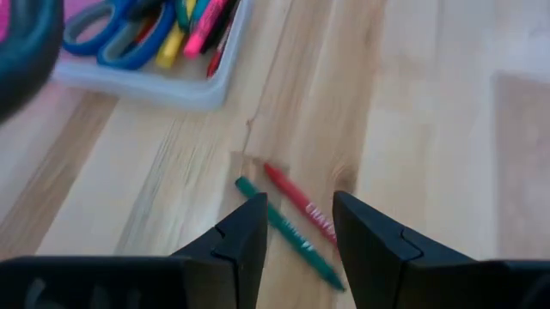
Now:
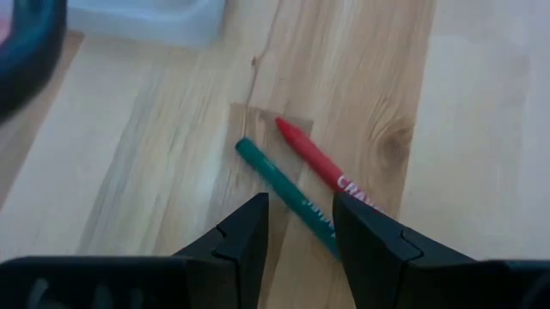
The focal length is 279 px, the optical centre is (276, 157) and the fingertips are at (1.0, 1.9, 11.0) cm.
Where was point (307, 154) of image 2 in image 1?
[286, 189]
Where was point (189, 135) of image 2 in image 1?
[200, 174]
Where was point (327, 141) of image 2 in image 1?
[300, 180]
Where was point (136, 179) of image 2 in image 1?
[158, 208]
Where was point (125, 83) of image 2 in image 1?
[150, 136]
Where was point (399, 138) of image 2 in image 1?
[349, 179]
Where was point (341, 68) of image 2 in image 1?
[310, 129]
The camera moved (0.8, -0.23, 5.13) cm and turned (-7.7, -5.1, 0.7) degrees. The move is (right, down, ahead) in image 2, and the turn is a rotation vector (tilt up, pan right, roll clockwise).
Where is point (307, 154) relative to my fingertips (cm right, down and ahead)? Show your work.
In image 1: (286, 189)
Lens distortion: small
Without the rotation = (286, 189) rotated by (7.7, 5.1, -0.7) degrees = (311, 151)
Shift in x = 311 - 307 = 4 px, too small to triangulate
Estimated depth ≈ 12.3 cm
Right of the camera = (x - centre x) · depth / focal length = (307 - 276) · 12.3 / 279 = 1.4 cm
Down from the camera = (y - centre y) · depth / focal length = (154 - 157) · 12.3 / 279 = -0.1 cm
From the fingertips = (right, down, depth) - fingertips = (1.4, -0.1, 12.3) - (1.0, 1.9, 11.0) = (0.4, -2.0, 1.3) cm
Between the fingers? no
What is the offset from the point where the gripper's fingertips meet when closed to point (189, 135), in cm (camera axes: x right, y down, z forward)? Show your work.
In image 1: (200, 174)
Lens distortion: small
Without the rotation = (200, 174) rotated by (7.7, 5.1, -0.7) degrees = (226, 137)
Shift in x = 226 - 189 = 37 px
Pixels from centre = 226 - 276 = -50 px
Depth = (focal length · move right - pixels from centre · move ahead) / shift = (279 · 0.8 - (-50) · 5.13) / 37 = (223.2 - (-256.5)) / 37 = 479.7 / 37 = 13.0 cm
Right of the camera = (x - centre x) · depth / focal length = (189 - 276) · 13.0 / 279 = -4.1 cm
Down from the camera = (y - centre y) · depth / focal length = (135 - 157) · 13.0 / 279 = -1.0 cm
From the fingertips = (right, down, depth) - fingertips = (-4.1, -1.0, 13.0) - (1.0, 1.9, 11.0) = (-5.1, -2.9, 2.0) cm
Between the fingers? no
